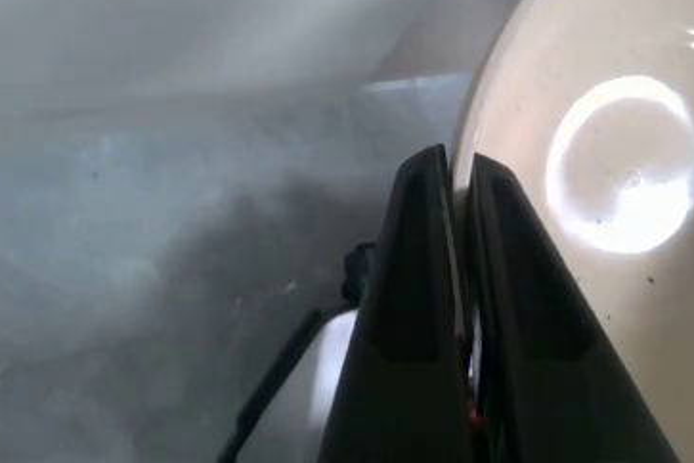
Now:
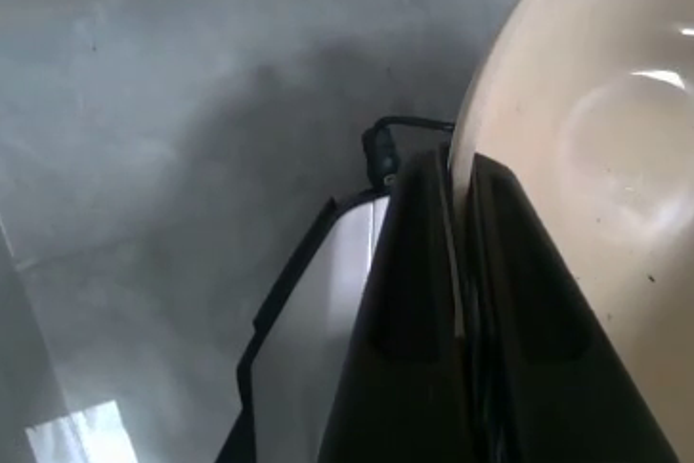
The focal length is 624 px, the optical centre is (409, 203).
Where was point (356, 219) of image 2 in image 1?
[340, 325]
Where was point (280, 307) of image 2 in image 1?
[269, 404]
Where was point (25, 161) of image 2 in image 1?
[12, 272]
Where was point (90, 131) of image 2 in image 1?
[79, 247]
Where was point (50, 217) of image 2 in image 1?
[26, 326]
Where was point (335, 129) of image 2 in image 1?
[302, 257]
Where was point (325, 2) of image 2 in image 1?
[302, 150]
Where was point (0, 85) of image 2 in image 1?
[2, 200]
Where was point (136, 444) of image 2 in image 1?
out of view
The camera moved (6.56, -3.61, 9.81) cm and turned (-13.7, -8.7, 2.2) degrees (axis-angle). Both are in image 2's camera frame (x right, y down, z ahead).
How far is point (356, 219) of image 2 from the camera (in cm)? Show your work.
Match in image 1: (340, 325)
Lens distortion: small
With the camera's turn undone = (340, 325) rotated by (13.7, 8.7, -2.2) degrees = (438, 174)
Disparity in x = 438 - 356 = 82 px
Pixels from centre = 438 - 409 = 29 px
Depth = (focal length * move right - pixels from centre * move ahead) / disparity = (624 * 6.56 - 29 * 9.81) / 82 = (4093.44 - 284.49) / 82 = 3808.95 / 82 = 46.5 cm
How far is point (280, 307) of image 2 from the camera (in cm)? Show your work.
Match in image 1: (269, 404)
Lens distortion: small
With the camera's turn undone = (269, 404) rotated by (13.7, 8.7, -2.2) degrees = (375, 249)
Disparity in x = 375 - 280 = 95 px
Pixels from centre = 375 - 409 = -34 px
Depth = (focal length * move right - pixels from centre * move ahead) / disparity = (624 * 6.56 - (-34) * 9.81) / 95 = (4093.44 - (-333.54)) / 95 = 4426.98 / 95 = 46.6 cm
